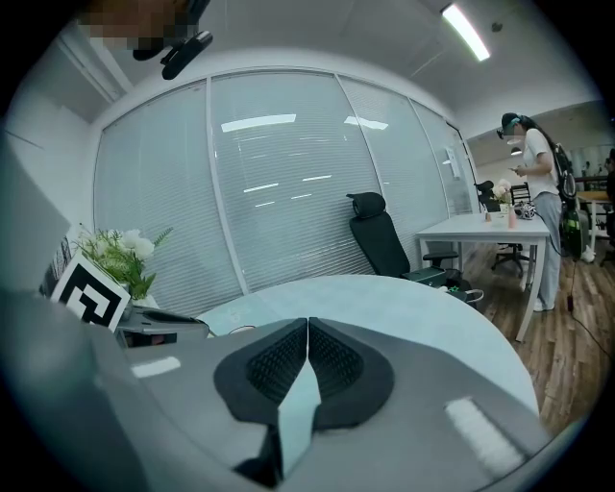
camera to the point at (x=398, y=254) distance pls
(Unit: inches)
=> approximately 33.8 inches
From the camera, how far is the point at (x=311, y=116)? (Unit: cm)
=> approximately 81.5 centimeters
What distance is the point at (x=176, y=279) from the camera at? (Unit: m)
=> approximately 0.654 meters
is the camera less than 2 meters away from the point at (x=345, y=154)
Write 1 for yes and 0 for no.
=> 1
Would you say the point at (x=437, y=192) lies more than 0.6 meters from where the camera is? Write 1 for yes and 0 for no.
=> 1
